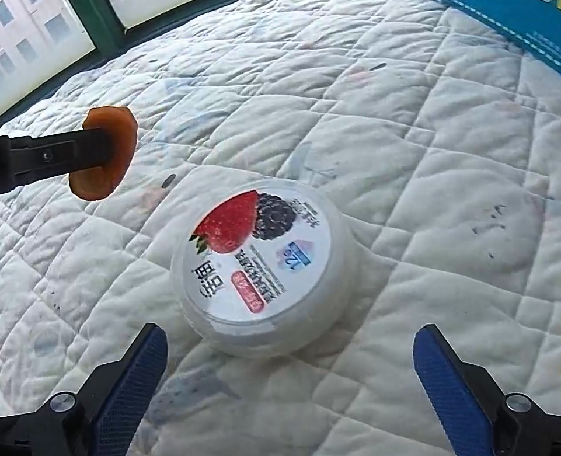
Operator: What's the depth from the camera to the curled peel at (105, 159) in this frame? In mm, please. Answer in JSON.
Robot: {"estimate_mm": 160}
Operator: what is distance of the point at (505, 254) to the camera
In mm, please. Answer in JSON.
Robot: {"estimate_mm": 142}
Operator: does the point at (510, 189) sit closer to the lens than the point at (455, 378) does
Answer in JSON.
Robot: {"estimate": false}
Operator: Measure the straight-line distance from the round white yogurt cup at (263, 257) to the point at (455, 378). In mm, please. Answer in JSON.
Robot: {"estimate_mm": 98}
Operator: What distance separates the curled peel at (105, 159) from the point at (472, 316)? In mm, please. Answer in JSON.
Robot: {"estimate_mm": 183}
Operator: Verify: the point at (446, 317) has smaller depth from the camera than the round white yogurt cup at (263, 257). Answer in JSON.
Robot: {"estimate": true}
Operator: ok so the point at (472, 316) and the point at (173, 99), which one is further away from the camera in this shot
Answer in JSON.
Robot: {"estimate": "point at (173, 99)"}
